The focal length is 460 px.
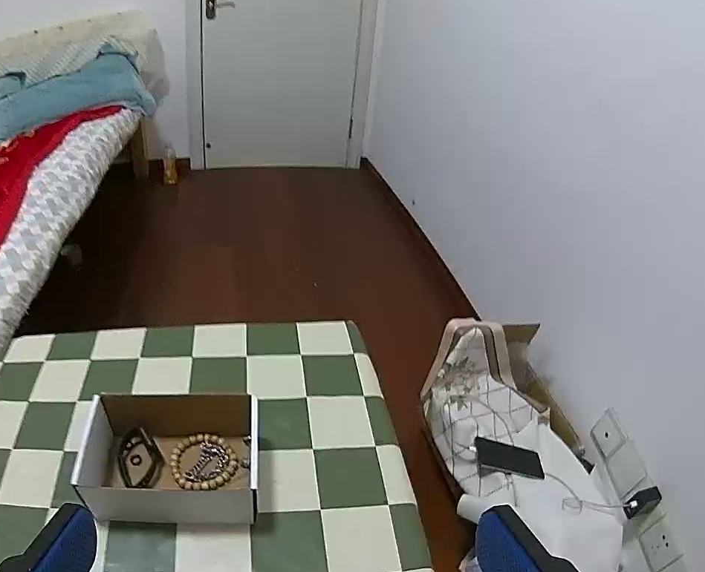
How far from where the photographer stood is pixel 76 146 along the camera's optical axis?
1.28 metres

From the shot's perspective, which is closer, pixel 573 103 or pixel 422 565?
pixel 422 565

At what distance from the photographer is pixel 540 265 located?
111.4 centimetres

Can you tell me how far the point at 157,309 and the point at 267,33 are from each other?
5.129ft

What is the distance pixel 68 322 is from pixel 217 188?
112.9 cm

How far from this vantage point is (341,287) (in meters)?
1.61

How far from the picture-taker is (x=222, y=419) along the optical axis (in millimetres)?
484

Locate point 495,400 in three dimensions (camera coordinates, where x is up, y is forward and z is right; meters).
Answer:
(-0.242, 0.972, 0.325)

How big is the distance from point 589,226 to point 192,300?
118.0 cm

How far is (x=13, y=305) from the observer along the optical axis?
677 millimetres

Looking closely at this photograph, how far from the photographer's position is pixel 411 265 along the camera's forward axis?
1.81 metres

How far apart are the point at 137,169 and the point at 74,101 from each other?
2.126ft

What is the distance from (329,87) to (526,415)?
198.5 centimetres

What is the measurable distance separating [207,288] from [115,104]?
1.00 m

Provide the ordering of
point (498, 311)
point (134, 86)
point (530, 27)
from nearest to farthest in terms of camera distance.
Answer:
1. point (530, 27)
2. point (498, 311)
3. point (134, 86)

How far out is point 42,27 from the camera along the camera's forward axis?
1.67m

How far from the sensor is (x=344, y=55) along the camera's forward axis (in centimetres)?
222.5

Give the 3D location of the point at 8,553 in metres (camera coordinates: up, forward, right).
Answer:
(-0.265, 0.315, -0.356)

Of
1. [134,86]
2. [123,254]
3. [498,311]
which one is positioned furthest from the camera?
[134,86]

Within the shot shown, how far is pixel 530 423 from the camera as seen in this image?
0.93 meters

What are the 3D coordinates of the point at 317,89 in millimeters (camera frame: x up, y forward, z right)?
(1068, 2309, -152)

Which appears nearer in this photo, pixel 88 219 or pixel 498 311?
pixel 498 311
